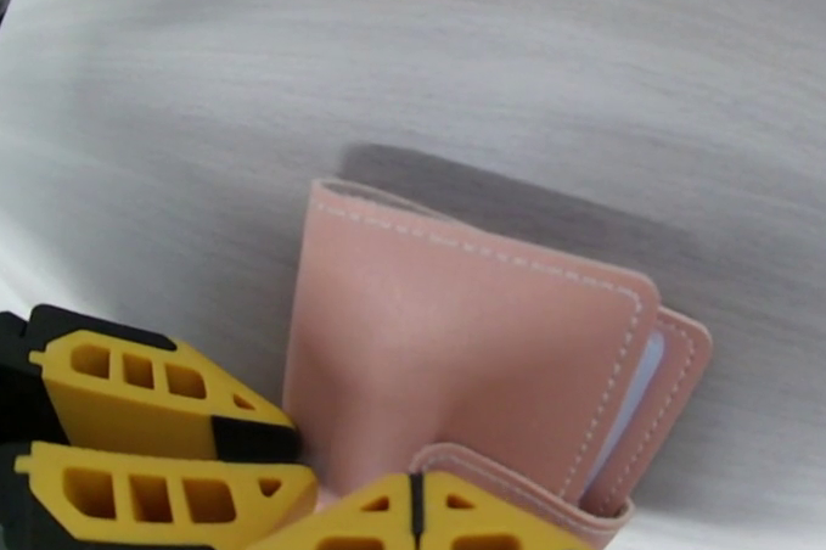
(1) Align with the pink card holder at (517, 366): left or right?
1) left
2) right
Solution: 2
(2) how far forward along the gripper's pointing direction is the pink card holder relative to the finger tips
Give it in millimetres.
Solution: 9 mm
